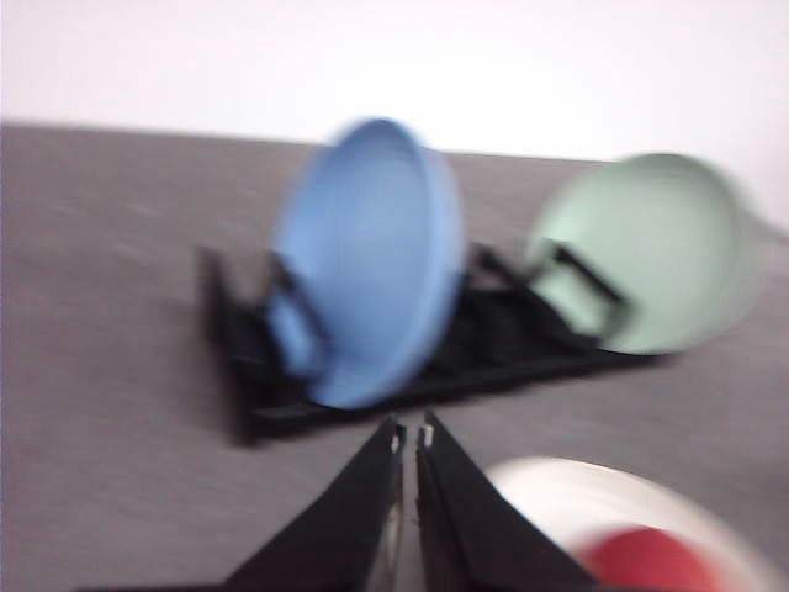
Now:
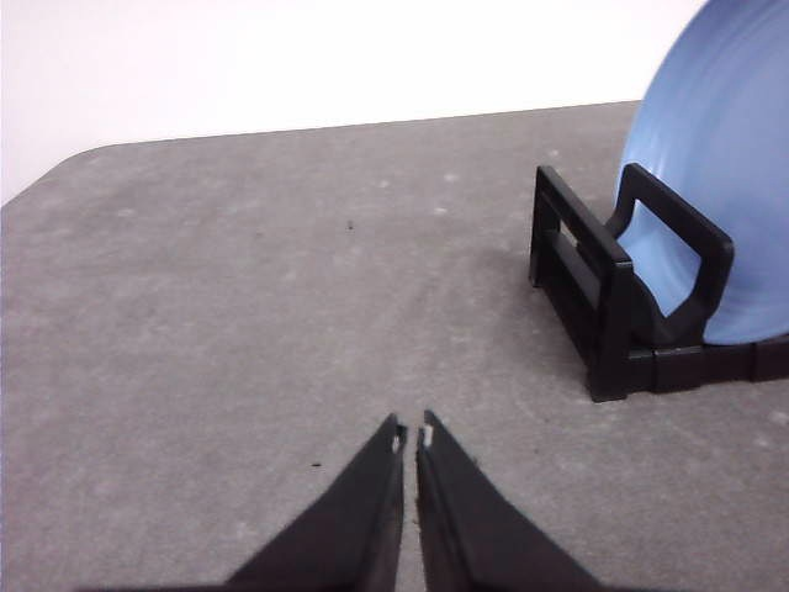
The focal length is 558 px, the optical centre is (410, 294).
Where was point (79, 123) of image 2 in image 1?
out of view
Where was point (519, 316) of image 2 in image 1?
[188, 372]
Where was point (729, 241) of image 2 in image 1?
[329, 335]
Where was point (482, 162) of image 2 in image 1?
[179, 194]
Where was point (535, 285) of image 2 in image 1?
[207, 340]
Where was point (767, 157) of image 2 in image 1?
[374, 258]
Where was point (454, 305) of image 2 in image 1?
[126, 362]
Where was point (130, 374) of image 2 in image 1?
out of view
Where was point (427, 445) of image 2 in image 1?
on the gripper
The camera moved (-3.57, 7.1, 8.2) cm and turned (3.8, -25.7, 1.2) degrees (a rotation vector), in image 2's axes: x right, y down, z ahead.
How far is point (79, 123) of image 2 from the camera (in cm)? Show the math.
Match in image 1: out of view, so can't triangulate
Depth ≈ 68.2 cm
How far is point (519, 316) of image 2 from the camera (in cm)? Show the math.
Match in image 1: (188, 372)
Lens distortion: small
Without the rotation = (188, 372) rotated by (-3.8, 25.7, -1.2) degrees = (450, 406)
Shift in y = 406 − 316 = 90 px
Pixels from centre = 406 − 294 = 112 px
Depth = (focal length × move down − pixels from centre × move ahead) / shift = (558 × 7.1 − 112 × 8.2) / 90 = (3961.8 − 918.4) / 90 = 3043.4 / 90 = 33.8 cm
